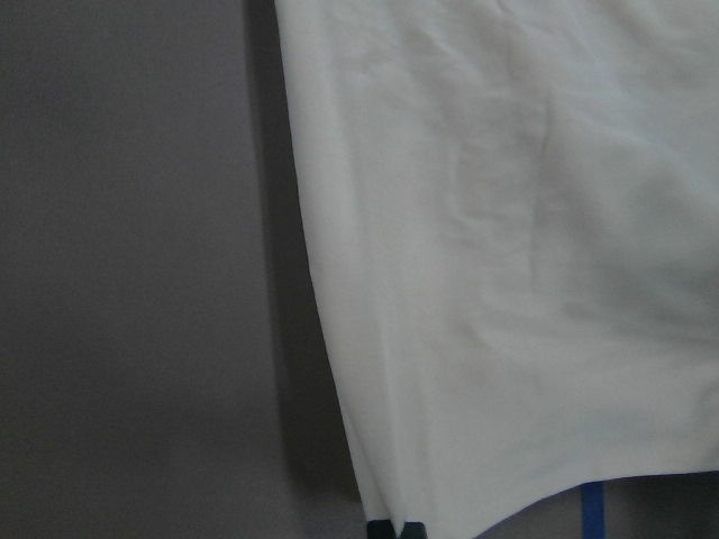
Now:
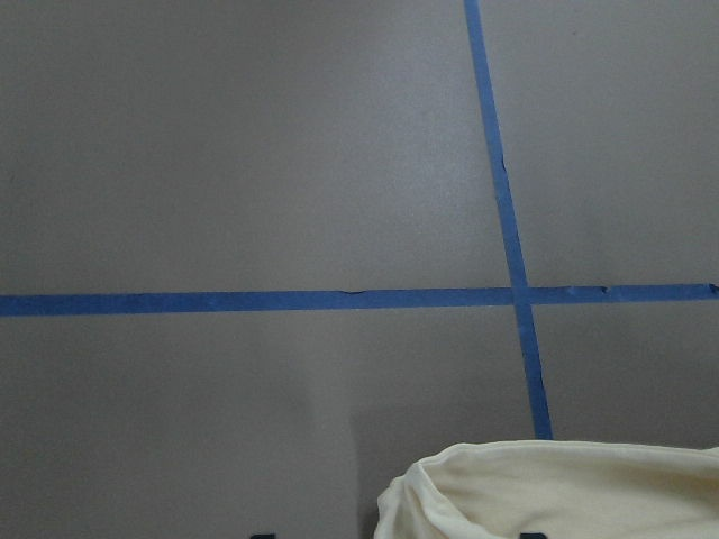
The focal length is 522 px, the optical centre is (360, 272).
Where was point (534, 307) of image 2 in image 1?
out of view
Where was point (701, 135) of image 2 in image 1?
out of view
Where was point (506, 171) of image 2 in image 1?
out of view
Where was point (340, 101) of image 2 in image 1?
out of view
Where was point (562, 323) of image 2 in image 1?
out of view
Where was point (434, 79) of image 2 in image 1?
out of view
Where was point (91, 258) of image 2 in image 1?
out of view
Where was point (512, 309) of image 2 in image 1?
out of view
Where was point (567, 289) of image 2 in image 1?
out of view
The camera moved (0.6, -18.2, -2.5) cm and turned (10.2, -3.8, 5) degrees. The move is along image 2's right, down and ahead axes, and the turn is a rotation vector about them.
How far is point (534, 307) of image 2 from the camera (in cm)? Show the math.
In image 1: out of view, so can't triangulate
Estimated depth ~ 29.1 cm
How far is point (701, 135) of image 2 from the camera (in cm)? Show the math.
In image 1: out of view, so can't triangulate
Estimated depth ~ 35.3 cm
